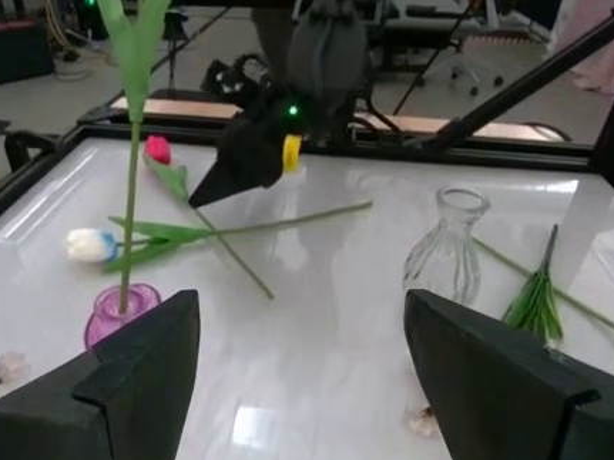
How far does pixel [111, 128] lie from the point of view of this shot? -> 26.3 in
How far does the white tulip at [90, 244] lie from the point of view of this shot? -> 16.3 in
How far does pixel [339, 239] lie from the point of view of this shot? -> 19.5 in
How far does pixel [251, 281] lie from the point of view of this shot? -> 17.0 in
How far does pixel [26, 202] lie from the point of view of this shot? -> 20.1 in
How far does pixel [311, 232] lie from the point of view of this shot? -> 19.9 in
